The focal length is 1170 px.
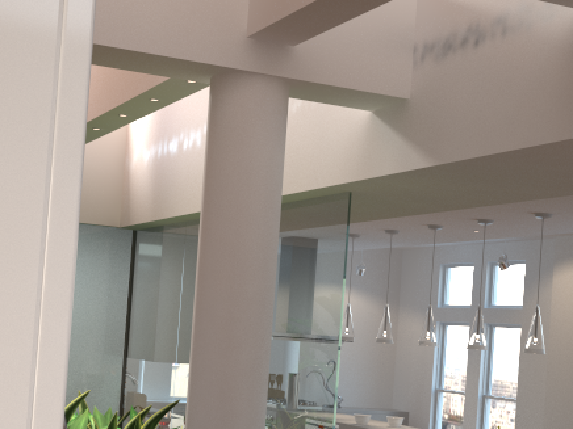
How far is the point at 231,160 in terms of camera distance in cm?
470

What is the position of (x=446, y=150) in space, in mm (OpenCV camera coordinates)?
(638, -255, 4677)

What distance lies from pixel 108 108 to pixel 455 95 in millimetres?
2493

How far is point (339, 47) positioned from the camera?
4869 millimetres

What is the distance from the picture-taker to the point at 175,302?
7.96 m

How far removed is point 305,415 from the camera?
233 inches

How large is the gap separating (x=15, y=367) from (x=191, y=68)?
3.73 meters

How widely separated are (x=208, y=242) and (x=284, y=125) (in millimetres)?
578

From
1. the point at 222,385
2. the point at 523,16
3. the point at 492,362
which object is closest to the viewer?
the point at 523,16

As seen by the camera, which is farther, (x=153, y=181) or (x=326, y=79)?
(x=153, y=181)

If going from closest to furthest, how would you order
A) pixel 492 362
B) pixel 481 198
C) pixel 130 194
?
pixel 481 198 < pixel 130 194 < pixel 492 362

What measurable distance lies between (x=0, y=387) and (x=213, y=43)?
366 centimetres

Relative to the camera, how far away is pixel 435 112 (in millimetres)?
4784

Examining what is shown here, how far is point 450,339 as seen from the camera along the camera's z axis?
13.4 meters

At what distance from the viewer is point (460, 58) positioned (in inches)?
183

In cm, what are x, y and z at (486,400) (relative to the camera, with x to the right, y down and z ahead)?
(218, 203, 1254)

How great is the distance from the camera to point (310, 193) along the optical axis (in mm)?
5943

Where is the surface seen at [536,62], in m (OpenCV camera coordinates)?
(0.89, -0.54, 4.18)

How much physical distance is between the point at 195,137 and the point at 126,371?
225cm

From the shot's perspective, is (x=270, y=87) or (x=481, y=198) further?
(x=481, y=198)

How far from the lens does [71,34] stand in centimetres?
112

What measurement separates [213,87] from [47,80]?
146 inches

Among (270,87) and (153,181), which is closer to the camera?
(270,87)
